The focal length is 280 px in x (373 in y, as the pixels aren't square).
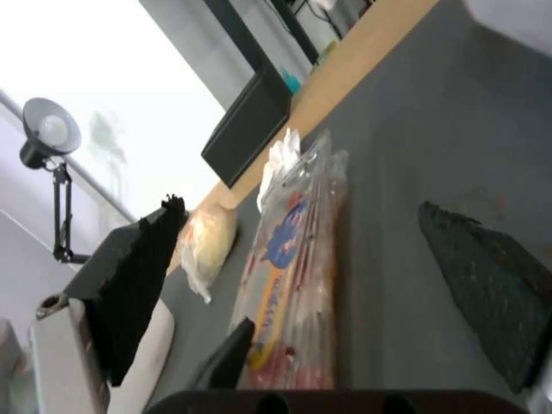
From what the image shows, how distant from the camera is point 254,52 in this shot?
80.5cm

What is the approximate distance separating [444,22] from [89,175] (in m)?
1.084

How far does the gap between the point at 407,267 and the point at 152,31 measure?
74.9 centimetres

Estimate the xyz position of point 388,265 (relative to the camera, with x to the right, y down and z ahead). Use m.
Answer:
(0.082, 0.032, 0.206)

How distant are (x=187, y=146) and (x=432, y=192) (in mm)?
765

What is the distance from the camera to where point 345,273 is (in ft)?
0.771

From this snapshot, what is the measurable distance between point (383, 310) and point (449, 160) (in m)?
0.102

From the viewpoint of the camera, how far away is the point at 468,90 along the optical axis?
9.33 inches

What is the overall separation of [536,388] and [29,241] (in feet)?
4.799

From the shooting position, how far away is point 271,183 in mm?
408

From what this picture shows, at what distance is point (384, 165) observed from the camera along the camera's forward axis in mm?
270

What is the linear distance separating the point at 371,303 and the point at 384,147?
13.6 centimetres

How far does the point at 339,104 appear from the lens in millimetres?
428

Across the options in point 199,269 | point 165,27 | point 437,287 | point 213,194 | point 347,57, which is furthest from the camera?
point 213,194

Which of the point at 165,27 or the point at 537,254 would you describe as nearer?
the point at 537,254

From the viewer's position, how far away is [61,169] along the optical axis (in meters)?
0.758

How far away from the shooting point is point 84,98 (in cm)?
83.9

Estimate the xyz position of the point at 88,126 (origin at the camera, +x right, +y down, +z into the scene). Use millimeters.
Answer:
(-601, -193, 888)

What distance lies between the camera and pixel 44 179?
3.246 ft

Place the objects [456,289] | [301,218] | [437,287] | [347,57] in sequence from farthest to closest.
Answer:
1. [347,57]
2. [301,218]
3. [437,287]
4. [456,289]

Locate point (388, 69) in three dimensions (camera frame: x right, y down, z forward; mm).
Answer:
(147, -136, 368)

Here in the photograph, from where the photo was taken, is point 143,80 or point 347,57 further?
point 143,80
